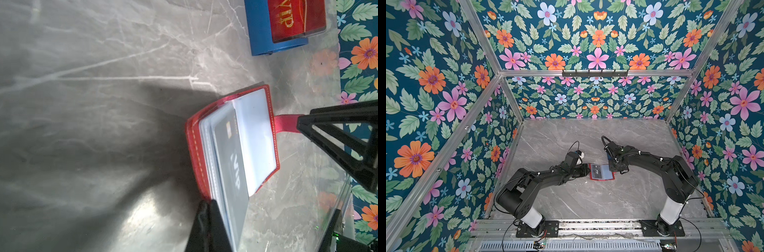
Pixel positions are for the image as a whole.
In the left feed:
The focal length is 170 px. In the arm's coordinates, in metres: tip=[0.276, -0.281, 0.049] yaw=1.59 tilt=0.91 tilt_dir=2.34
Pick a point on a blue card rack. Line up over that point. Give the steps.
Blue card rack: at (257, 9)
Spot straight below the gripper: (178, 191)
Offset right in the image ≈ 0.081 m
Offset up in the image ≈ 0.159 m
Image right, in the arm's axes = (cos(yaw), sin(yaw)) = (cos(1.59), sin(1.59)) = (-0.019, 1.000)
Image up, in the arm's axes = (-sin(yaw), cos(yaw)) = (-1.000, -0.019)
Move = offset right · image right + offset up · image up = 0.081 · (-0.019, 1.000) + 0.159 · (-1.000, -0.019) = (-0.161, 0.078) m
Target = tip + move = (0.276, -0.281) + (-0.161, 0.078) = (0.115, -0.203) m
Distance to move = √((-0.161)² + 0.078²) = 0.179 m
Lined up before the move (within 0.02 m)? 0.179 ≥ 0.02, so no
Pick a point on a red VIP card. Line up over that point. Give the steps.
Red VIP card: at (295, 0)
Spot straight below the gripper: (178, 191)
Offset right in the image ≈ 0.103 m
Offset up in the image ≈ 0.163 m
Image right, in the arm's axes = (cos(yaw), sin(yaw)) = (cos(1.59), sin(1.59)) = (-0.019, 1.000)
Image up, in the arm's axes = (-sin(yaw), cos(yaw)) = (-1.000, -0.019)
Move = offset right · image right + offset up · image up = 0.103 · (-0.019, 1.000) + 0.163 · (-1.000, -0.019) = (-0.165, 0.100) m
Target = tip + move = (0.276, -0.281) + (-0.165, 0.100) = (0.111, -0.181) m
Distance to move = √((-0.165)² + 0.100²) = 0.193 m
Lined up before the move (within 0.02 m)? 0.193 ≥ 0.02, so no
